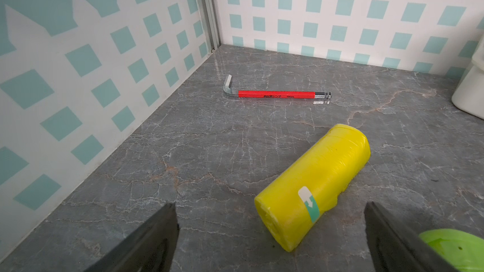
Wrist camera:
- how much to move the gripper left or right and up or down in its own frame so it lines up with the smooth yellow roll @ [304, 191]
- Right: 31 mm, then down: 45 mm
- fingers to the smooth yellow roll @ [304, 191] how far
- Approx. 76 mm
